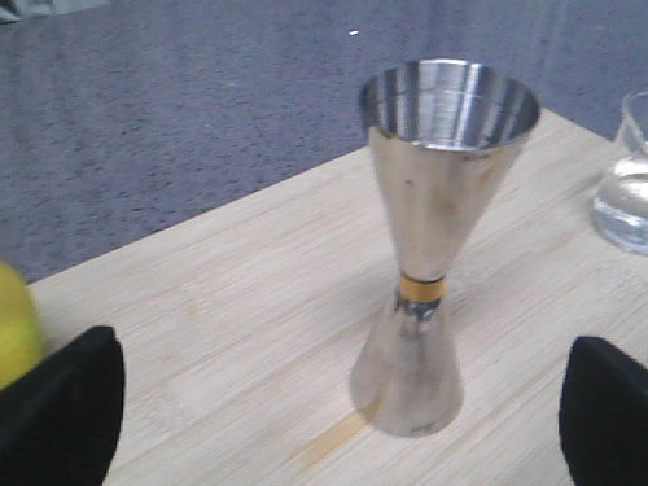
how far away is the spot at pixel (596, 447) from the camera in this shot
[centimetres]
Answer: 10
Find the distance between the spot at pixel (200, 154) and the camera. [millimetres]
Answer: 379
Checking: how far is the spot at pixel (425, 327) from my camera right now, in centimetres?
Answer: 21
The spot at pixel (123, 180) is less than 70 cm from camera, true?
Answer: Yes
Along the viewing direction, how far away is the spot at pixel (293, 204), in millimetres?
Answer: 312
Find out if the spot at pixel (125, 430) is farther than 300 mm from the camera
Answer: No
